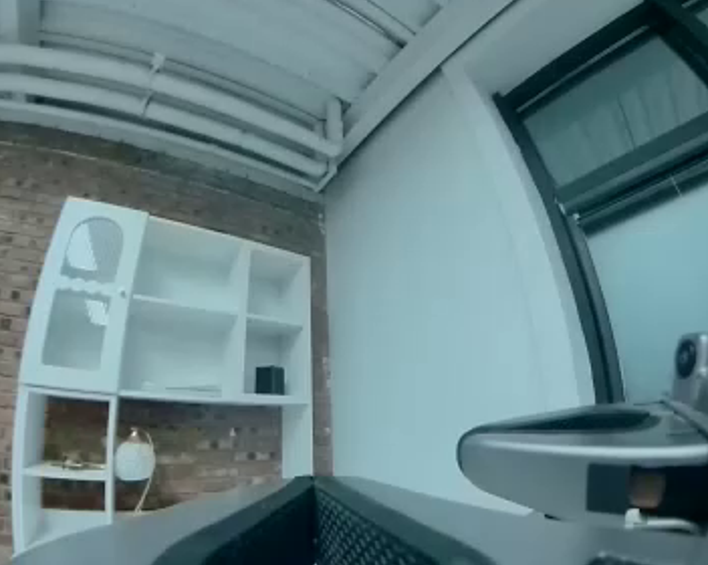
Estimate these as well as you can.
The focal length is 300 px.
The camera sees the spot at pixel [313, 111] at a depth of one hundred seventy-six centimetres.
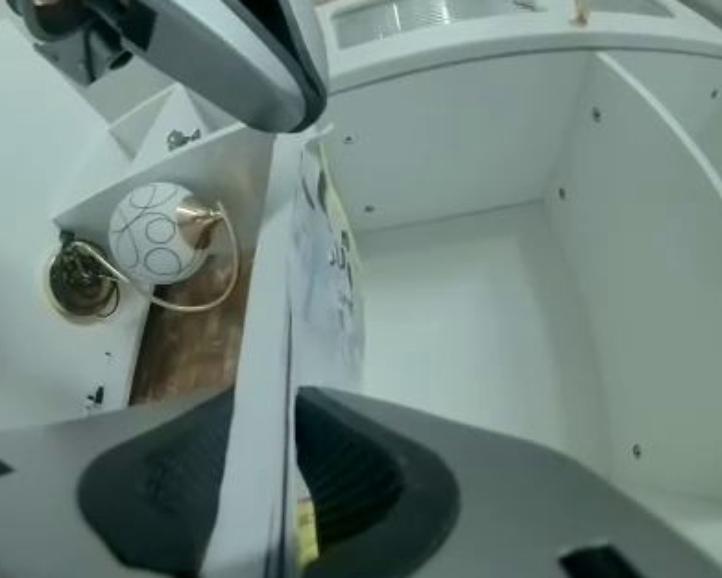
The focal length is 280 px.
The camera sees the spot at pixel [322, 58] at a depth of nine centimetres.
